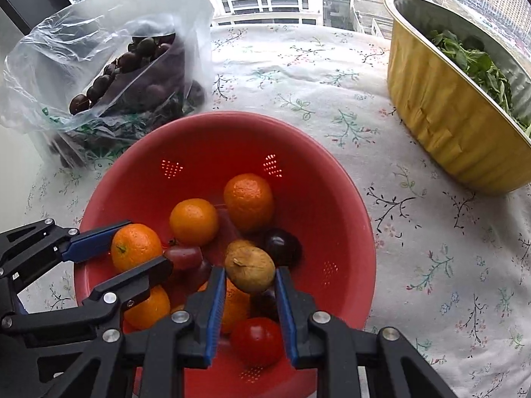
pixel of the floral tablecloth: [439, 255]
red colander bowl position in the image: [340, 217]
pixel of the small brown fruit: [249, 263]
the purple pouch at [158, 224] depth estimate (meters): not in view
